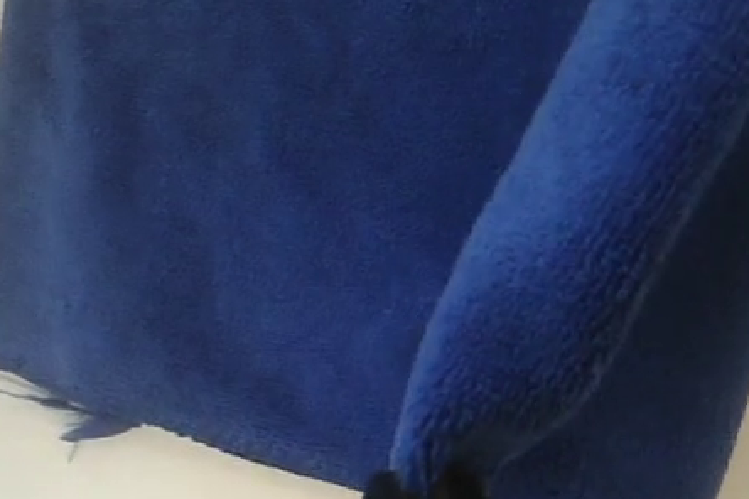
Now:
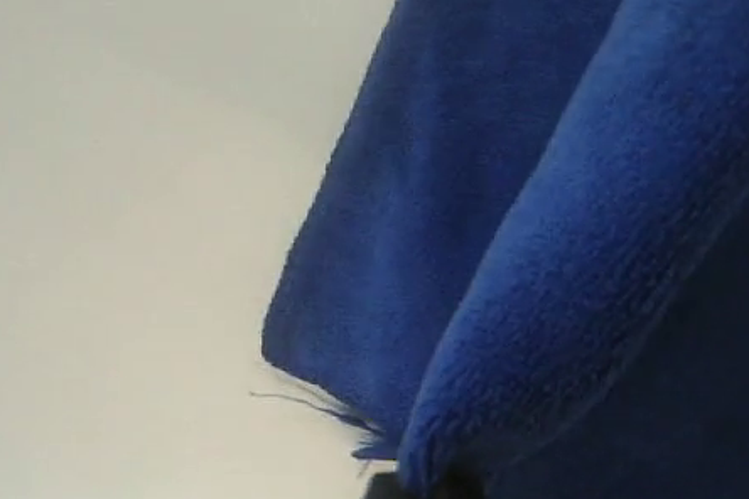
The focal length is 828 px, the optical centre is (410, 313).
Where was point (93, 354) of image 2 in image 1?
out of view
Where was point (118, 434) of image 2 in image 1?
out of view
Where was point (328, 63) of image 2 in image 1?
out of view
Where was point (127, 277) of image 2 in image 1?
out of view
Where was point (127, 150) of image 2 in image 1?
out of view
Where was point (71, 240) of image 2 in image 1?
out of view
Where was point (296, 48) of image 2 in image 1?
out of view
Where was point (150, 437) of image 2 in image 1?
out of view
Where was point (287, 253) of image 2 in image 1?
out of view
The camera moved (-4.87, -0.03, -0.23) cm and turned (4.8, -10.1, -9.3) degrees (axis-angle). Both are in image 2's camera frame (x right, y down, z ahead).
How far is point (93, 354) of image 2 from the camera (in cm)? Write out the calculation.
Same point in image 1: out of view, so can't triangulate
Estimated depth ≈ 32.0 cm
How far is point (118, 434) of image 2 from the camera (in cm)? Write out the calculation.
Same point in image 1: out of view, so can't triangulate
Estimated depth ≈ 31.1 cm
